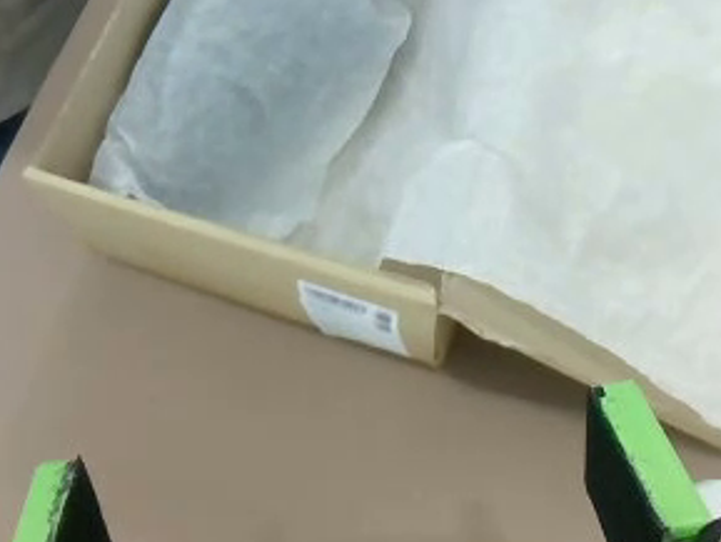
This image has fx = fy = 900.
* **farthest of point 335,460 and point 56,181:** Point 335,460.
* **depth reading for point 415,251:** 15.0 inches.
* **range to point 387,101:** 19.4 inches.
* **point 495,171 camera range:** 15.4 inches.
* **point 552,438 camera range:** 18.6 inches.
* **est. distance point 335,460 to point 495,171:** 7.2 inches.
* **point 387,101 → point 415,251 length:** 5.6 inches.
